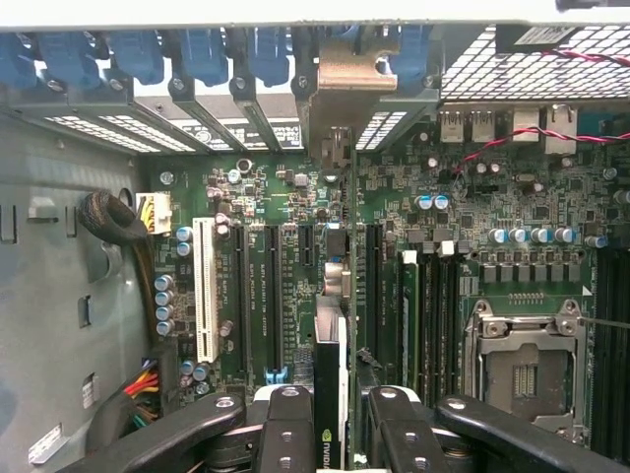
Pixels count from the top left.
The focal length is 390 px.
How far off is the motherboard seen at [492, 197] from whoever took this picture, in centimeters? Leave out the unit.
23.6
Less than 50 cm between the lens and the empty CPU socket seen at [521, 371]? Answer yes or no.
Yes
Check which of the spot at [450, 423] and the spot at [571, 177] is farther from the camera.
spot at [571, 177]
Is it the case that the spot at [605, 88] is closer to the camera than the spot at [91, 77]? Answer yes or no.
No
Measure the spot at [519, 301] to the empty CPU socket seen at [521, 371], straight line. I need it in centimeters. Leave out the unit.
4.4
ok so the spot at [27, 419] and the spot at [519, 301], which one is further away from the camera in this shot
spot at [519, 301]
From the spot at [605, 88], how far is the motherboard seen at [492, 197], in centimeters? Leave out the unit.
7.7
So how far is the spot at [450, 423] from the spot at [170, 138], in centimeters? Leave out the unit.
16.9
